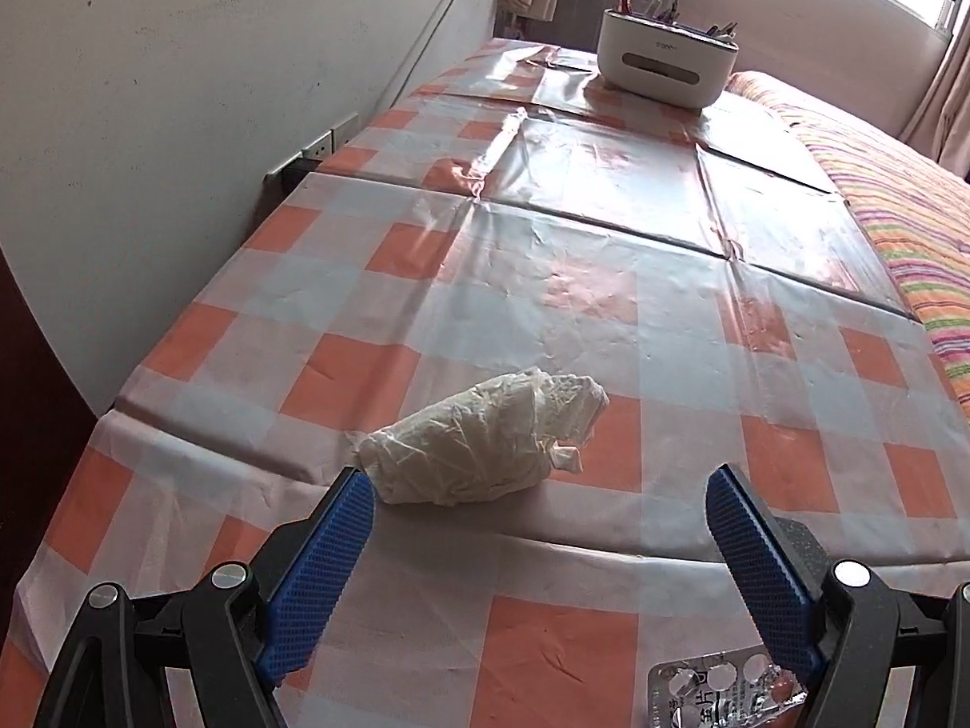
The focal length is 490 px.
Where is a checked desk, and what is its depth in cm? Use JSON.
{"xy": [615, 271], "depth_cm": 32.5}
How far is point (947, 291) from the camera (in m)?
0.432
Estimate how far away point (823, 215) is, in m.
0.483
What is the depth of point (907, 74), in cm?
183.5
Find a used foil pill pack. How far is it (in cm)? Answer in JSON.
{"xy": [720, 704], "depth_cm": 14.2}
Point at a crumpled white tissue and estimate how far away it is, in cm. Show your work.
Location: (483, 440)
Edge pixels: (467, 389), (503, 496)
Apparent size = √((503 − 467)² + (496 − 389)²) = 113 px
Physical size ≈ 4.5 cm
Depth = focal length × physical size / apparent size = 490 × 4.5 / 113 = 19.5 cm
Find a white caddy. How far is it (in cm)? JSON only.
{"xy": [667, 59], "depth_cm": 59.1}
